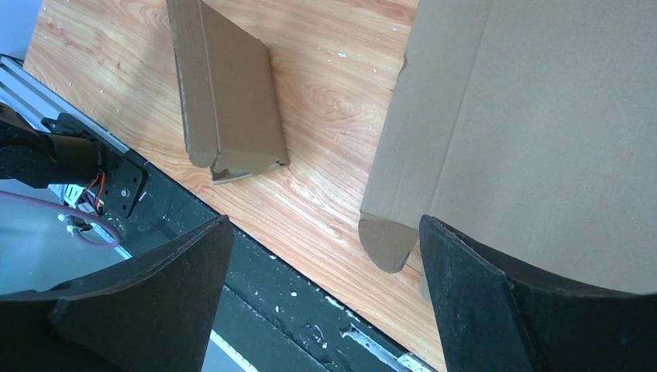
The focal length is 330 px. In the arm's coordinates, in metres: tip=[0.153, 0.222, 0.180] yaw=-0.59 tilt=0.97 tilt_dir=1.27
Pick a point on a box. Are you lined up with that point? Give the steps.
Box: at (231, 118)
Where the gripper would land if lowered vertically: (390, 210)
Offset right in the image ≈ -0.108 m
Offset up in the image ≈ 0.076 m
Image right, in the arm's axes = (cos(yaw), sin(yaw)) = (cos(-0.59), sin(-0.59)) = (0.831, -0.556)
Image up, in the arm's axes = (-sin(yaw), cos(yaw)) = (0.556, 0.831)
Move = offset right · image right + offset up · image up = -0.108 · (0.831, -0.556) + 0.076 · (0.556, 0.831) = (-0.047, 0.123) m
Target = tip + move = (0.153, 0.222) + (-0.047, 0.123) = (0.106, 0.345) m
Distance to move = √((-0.047)² + 0.123²) = 0.132 m
Lined up (within 0.02 m)? 0.132 ≥ 0.02, so no
